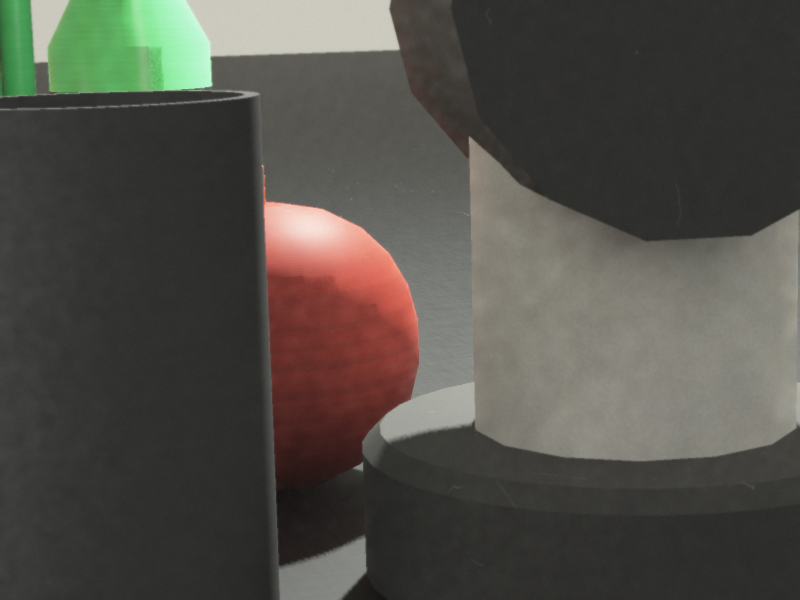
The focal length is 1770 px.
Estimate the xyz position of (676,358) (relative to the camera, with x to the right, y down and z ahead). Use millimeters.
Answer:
(54, 12, 349)

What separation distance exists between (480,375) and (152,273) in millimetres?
81

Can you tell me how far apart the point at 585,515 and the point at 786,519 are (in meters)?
0.038

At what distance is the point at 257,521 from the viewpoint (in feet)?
1.165

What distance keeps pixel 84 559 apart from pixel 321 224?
14.1 cm

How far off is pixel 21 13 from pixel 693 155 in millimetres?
1206

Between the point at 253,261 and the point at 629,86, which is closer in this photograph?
the point at 629,86

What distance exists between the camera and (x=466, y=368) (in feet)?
2.028

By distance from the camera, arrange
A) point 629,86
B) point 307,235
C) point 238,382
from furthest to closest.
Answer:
point 307,235 > point 238,382 > point 629,86

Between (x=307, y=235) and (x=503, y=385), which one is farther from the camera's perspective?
(x=307, y=235)

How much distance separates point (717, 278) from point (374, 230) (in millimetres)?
665

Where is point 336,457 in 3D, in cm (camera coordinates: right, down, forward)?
(-1.6, 4.0, 44.7)

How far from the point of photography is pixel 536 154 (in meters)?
0.324

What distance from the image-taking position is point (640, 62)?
0.323 metres

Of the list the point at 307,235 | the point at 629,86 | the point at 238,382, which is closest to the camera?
the point at 629,86

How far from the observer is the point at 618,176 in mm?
326

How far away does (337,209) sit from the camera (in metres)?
1.117

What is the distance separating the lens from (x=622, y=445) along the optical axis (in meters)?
0.352

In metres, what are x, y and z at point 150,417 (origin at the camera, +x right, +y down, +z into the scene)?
(-0.047, 0.022, 0.334)

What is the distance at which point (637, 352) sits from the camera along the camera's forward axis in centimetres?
34.8

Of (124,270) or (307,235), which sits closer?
(124,270)

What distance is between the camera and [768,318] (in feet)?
1.169

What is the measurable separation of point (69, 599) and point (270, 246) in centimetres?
12.7
